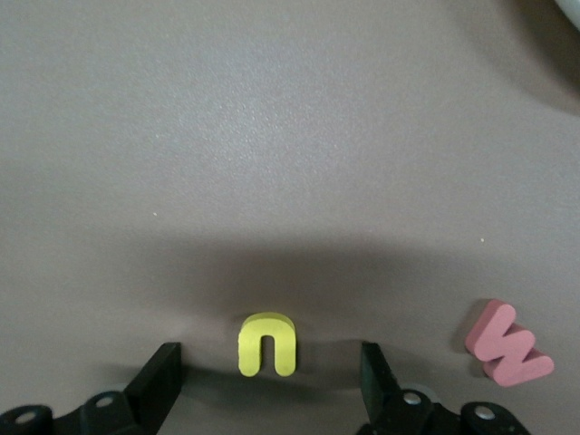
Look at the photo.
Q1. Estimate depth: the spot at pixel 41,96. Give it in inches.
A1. I'd estimate 5.4 in.

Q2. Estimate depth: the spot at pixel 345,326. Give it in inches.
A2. I'd estimate 5.8 in.

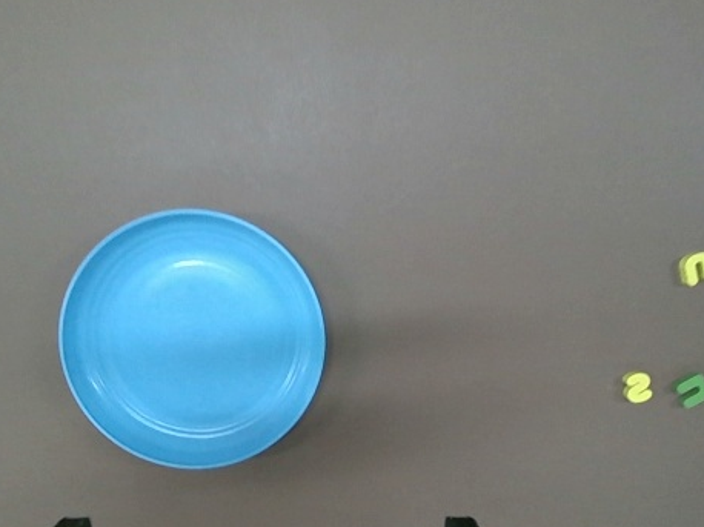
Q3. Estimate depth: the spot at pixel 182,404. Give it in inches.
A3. I'd estimate 17.8 in.

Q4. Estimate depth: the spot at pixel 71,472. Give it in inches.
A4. I'd estimate 17.9 in.

